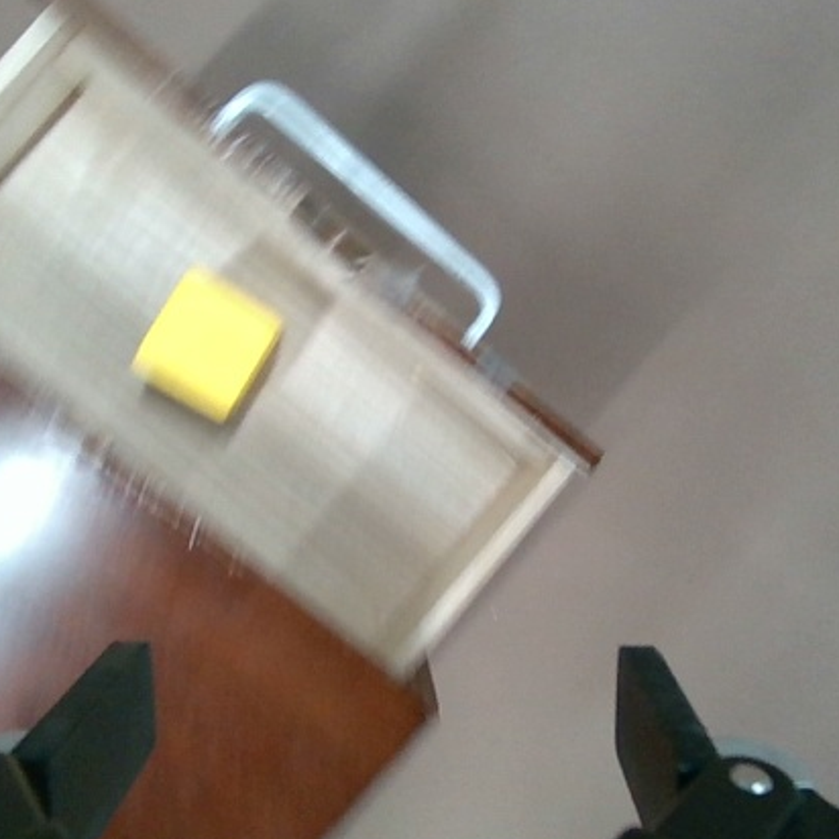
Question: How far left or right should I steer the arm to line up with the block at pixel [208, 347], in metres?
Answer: 0.096 metres to the left

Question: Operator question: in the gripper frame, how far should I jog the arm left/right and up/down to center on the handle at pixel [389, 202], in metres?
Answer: 0.020 metres to the left, then 0.156 metres up

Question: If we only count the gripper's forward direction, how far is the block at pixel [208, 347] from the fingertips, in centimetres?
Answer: 21.2 centimetres

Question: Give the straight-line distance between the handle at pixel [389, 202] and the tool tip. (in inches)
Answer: 16.5 inches

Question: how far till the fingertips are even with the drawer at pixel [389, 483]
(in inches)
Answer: 10.7 inches

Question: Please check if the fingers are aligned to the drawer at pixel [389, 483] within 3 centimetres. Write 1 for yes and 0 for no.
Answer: 1

